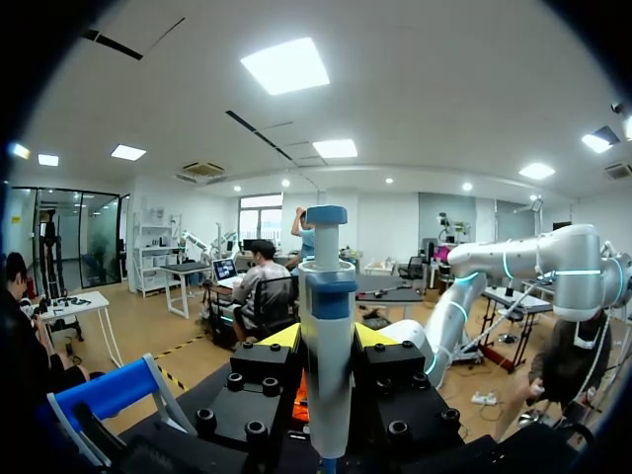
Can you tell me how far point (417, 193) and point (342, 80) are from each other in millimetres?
4185

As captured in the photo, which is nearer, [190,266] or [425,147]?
[425,147]

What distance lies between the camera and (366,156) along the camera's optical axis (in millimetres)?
3246

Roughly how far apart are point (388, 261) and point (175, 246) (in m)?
4.732

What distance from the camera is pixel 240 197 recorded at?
5.868 meters

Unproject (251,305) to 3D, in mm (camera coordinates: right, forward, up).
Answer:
(-608, 1588, -479)

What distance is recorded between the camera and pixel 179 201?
13.559 feet

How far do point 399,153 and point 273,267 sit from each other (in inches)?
103.01

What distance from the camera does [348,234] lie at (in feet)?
17.293

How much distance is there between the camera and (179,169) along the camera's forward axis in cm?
326.3

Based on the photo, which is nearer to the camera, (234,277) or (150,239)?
(234,277)

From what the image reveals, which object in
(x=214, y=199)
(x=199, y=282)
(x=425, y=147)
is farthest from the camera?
(x=214, y=199)

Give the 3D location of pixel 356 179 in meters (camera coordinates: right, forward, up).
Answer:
(0.667, 4.314, 1.455)

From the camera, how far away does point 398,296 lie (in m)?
1.796

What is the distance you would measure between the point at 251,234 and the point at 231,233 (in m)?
2.406

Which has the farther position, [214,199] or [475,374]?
[214,199]

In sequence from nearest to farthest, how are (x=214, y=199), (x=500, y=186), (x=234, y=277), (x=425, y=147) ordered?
(x=234, y=277) → (x=425, y=147) → (x=500, y=186) → (x=214, y=199)

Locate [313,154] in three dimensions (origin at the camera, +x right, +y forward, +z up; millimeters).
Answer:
(-205, 3225, 1526)

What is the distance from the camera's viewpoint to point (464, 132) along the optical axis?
6.291 ft

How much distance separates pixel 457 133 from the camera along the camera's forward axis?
6.543 feet

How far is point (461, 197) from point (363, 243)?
118.88 inches

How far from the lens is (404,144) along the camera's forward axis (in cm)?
262.7

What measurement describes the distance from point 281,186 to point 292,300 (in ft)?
12.353
